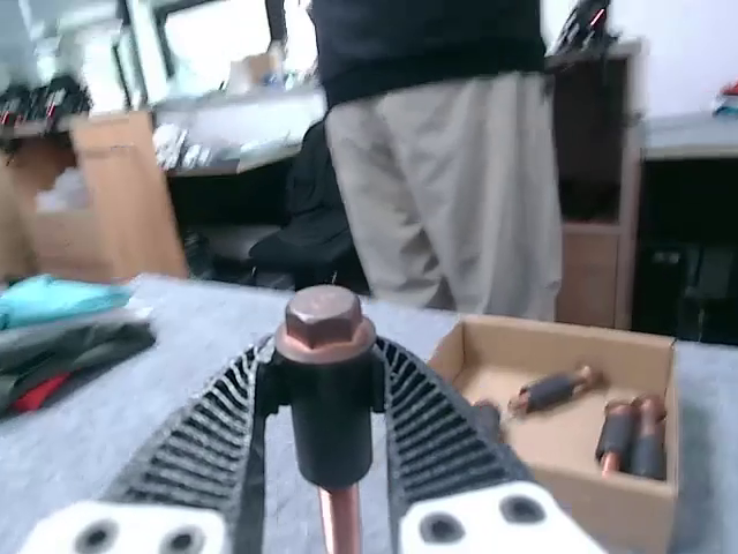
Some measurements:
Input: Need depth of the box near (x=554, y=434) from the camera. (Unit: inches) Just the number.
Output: 13.7
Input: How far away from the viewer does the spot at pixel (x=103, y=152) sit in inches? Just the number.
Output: 60.9
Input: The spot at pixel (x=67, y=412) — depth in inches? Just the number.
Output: 18.0
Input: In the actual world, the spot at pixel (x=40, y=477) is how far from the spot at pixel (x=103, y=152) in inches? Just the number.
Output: 54.1
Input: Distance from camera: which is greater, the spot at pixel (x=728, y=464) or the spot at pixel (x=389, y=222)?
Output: spot at pixel (x=389, y=222)
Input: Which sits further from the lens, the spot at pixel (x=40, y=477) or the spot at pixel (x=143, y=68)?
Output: spot at pixel (x=143, y=68)
